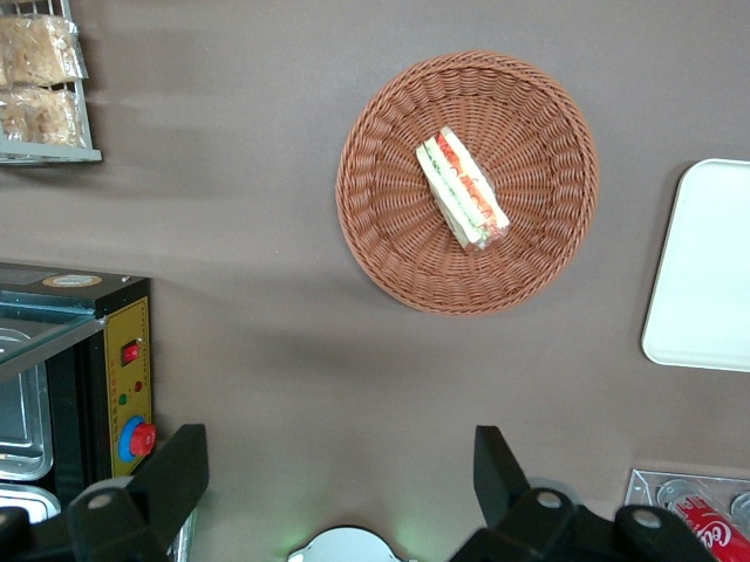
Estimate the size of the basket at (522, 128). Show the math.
True span ≈ 29.2 cm
Edges: (466, 52), (466, 315)
Span in pixels = 315 - 52 = 263 px
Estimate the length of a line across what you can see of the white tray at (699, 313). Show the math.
True span ≈ 26.6 cm
Edges: (696, 164), (696, 367)
Span in pixels = 367 - 164 = 203 px
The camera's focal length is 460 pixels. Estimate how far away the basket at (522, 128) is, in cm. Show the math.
Depth = focal length · true span / span in pixels = 460 · 29.2 / 263 = 51.1 cm
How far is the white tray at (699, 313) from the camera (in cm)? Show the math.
Depth = focal length · true span / span in pixels = 460 · 26.6 / 203 = 60.3 cm
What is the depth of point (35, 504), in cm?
52.0
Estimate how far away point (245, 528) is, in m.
0.70
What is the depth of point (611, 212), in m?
0.57
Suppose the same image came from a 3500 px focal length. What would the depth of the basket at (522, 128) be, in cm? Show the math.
Depth = focal length · true span / span in pixels = 3500 · 29.2 / 263 = 388.6 cm
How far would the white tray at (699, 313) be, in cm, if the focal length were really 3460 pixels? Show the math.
Depth = focal length · true span / span in pixels = 3460 · 26.6 / 203 = 453.4 cm
